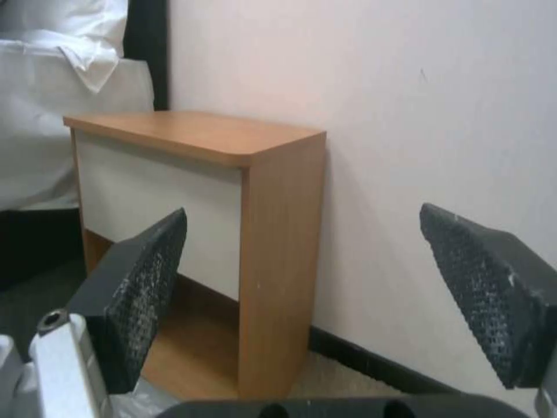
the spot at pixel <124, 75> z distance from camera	65.7 cm.
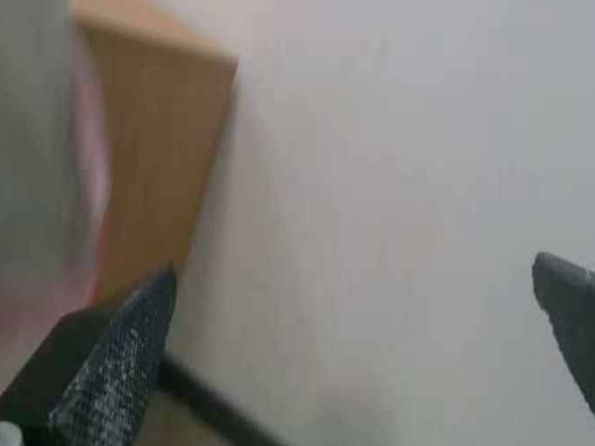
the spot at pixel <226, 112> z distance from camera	64.7 cm.
